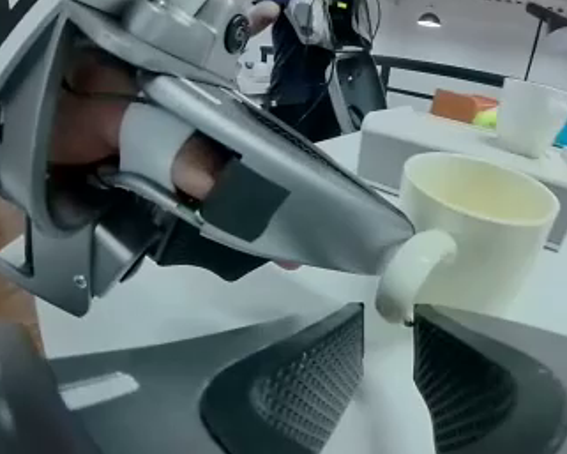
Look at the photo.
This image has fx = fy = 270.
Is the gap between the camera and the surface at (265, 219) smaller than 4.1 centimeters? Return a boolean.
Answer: False
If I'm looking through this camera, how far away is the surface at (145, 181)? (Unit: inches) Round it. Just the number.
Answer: 3
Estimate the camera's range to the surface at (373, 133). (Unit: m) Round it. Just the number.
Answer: 0.27
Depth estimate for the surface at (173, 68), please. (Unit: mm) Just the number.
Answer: 75
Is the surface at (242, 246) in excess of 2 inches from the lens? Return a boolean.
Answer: True
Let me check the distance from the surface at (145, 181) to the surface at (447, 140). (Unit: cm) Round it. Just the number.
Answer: 27
